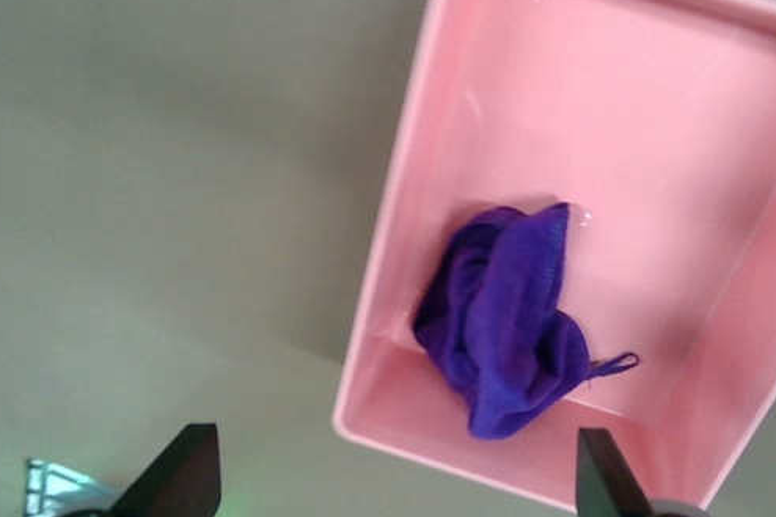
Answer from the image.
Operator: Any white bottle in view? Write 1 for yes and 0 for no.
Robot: 0
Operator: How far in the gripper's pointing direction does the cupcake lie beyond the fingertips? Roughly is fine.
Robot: I can't tell, because I don't see any cupcake.
